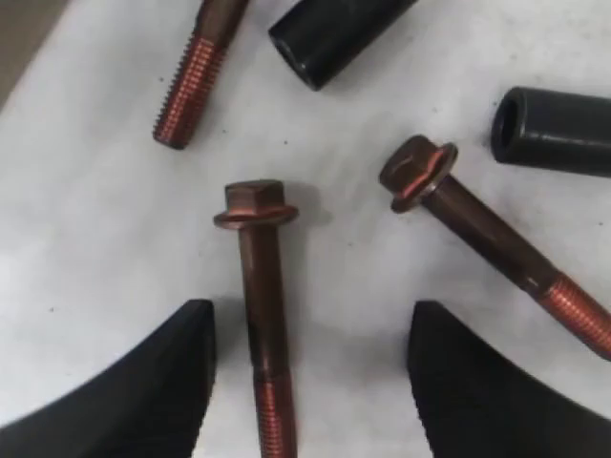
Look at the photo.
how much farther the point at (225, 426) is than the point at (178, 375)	23mm
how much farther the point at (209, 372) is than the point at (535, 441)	48mm
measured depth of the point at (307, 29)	102mm
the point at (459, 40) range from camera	116mm
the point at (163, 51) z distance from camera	118mm
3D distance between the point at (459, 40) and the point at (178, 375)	102mm
